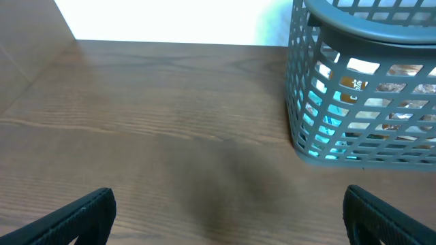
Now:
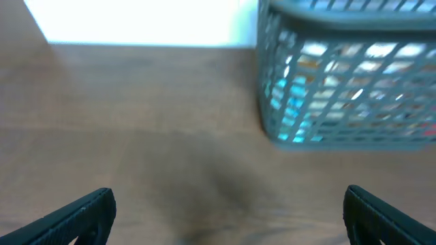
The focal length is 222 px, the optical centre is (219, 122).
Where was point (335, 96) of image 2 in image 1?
[381, 118]
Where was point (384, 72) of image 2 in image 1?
out of view
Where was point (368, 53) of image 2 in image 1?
[432, 73]
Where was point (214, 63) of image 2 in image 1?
[239, 64]
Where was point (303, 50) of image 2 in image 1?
[348, 68]
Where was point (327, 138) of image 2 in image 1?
[364, 158]
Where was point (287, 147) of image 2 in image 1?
[317, 163]
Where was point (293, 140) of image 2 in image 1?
[326, 157]
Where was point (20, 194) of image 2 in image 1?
[47, 196]
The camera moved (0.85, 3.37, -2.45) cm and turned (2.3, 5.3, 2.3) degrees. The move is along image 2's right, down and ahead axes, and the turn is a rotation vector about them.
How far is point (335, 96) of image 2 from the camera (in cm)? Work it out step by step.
Match in image 1: (381, 118)
Lens distortion: small
With the camera's turn undone = (381, 118) rotated by (-2.3, -5.3, -2.3) degrees = (351, 121)
Disparity in y = 121 - 96 = 25 px
Pixels from centre = 121 - 122 = -1 px
Depth = (focal length · move down - pixels from centre · move ahead) / disparity = (222 · 3.37 - (-1) · (-2.45)) / 25 = (748.14 - 2.45) / 25 = 745.69 / 25 = 29.8 cm
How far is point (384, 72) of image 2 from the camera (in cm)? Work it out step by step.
Match in image 1: out of view, so can't triangulate
Depth ≈ 26.8 cm
